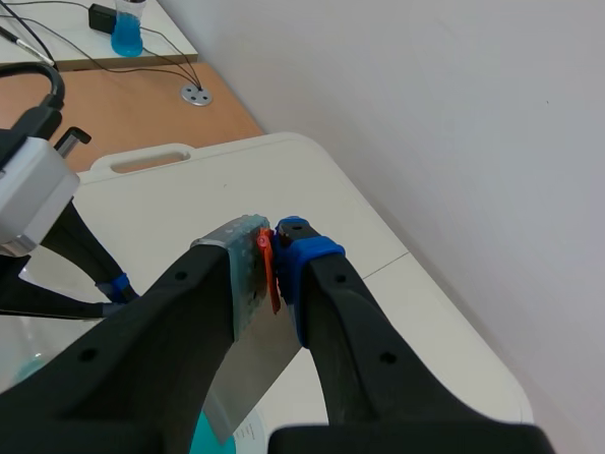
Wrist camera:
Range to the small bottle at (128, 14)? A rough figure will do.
Close to 86cm.
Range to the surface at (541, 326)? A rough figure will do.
Close to 62cm.
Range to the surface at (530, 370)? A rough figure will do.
Close to 66cm.
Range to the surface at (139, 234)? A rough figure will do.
Close to 44cm.
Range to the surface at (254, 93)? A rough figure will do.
Close to 93cm.
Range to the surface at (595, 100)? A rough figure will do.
Close to 47cm.
